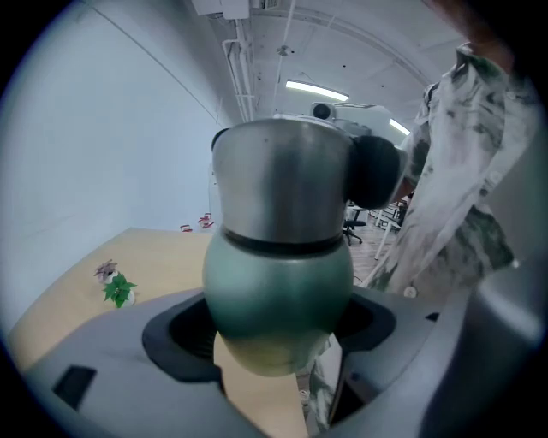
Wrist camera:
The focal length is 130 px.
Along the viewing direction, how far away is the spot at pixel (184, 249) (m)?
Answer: I'd say 0.57 metres.
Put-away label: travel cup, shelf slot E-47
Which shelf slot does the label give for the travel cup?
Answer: Slot E-47
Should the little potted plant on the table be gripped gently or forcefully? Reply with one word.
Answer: Gently
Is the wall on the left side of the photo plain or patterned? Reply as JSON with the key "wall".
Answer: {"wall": "plain"}
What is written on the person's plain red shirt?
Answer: The person's shirt isn't plain red; it is white with a dark grey-green pattern.
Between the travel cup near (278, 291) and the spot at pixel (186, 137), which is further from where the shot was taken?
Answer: The more distant is the spot at pixel (186, 137).
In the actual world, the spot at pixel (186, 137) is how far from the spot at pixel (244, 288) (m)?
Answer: Approximately 2.08 metres.
